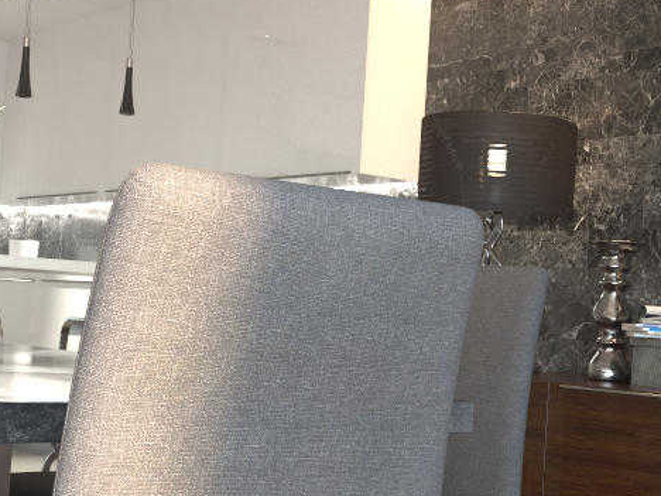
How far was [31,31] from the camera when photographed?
7.88 meters

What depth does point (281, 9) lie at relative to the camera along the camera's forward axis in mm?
5866

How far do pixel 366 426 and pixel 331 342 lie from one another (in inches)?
3.6

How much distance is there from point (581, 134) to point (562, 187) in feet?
1.31

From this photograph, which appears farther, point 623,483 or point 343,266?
point 623,483

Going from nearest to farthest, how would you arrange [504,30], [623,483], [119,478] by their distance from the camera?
[119,478] → [623,483] → [504,30]

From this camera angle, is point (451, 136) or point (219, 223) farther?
point (451, 136)

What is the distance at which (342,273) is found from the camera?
1.02 metres

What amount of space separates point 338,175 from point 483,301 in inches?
132

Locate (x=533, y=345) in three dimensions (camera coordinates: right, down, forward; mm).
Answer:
(336, 162, 2042)

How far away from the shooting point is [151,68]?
6769 mm

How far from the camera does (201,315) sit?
947mm

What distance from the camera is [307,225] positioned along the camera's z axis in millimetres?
987

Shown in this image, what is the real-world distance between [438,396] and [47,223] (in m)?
7.51

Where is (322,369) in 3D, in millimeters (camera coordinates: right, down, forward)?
(-6, 101, 1025)

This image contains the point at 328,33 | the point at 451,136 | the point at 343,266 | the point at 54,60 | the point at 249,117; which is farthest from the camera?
the point at 54,60

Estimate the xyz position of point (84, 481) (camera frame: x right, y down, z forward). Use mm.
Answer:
(-182, 173, 920)

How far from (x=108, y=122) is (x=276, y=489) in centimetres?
628

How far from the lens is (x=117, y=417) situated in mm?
924

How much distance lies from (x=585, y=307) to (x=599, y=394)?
1.01 m

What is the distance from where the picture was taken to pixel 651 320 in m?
4.01

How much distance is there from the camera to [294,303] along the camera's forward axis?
3.26ft

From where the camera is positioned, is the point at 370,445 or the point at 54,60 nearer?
the point at 370,445
